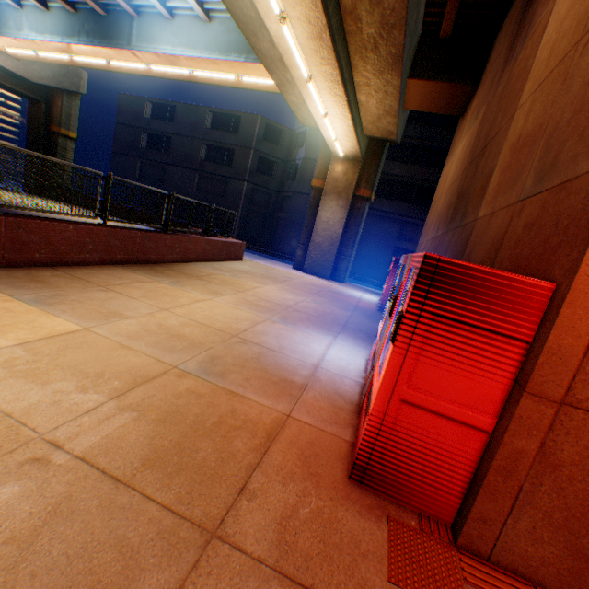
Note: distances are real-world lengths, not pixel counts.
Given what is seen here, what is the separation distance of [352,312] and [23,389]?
7983 mm

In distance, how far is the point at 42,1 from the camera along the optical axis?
13.4 meters

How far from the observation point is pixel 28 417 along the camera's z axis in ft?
7.75

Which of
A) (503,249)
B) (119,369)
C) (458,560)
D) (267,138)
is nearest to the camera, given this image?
(458,560)

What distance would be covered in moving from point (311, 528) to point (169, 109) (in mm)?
37028

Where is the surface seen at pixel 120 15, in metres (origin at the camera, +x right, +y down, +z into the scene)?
(-7.46, -11.94, 12.59)

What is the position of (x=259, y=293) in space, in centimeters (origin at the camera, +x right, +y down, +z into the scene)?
(-102, -4, 873)

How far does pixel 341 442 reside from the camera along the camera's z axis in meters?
3.04

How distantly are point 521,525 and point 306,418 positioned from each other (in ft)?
6.29

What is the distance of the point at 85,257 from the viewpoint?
6875 mm

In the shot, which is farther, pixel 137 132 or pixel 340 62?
pixel 137 132

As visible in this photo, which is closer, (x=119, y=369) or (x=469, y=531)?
(x=469, y=531)

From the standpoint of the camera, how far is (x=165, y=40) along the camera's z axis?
477 inches

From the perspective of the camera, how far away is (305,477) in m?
2.48

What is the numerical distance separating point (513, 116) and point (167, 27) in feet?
46.5

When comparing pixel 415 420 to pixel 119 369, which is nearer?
pixel 415 420

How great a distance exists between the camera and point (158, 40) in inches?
480

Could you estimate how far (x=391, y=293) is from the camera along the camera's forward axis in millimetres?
4477

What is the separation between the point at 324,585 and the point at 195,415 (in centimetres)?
170

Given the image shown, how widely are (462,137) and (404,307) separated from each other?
9367mm

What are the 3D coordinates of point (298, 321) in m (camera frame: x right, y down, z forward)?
(0.10, 0.63, 6.86)

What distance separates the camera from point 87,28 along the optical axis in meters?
13.1

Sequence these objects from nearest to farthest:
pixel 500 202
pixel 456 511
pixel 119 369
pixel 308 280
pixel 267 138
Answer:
pixel 456 511 → pixel 119 369 → pixel 500 202 → pixel 308 280 → pixel 267 138
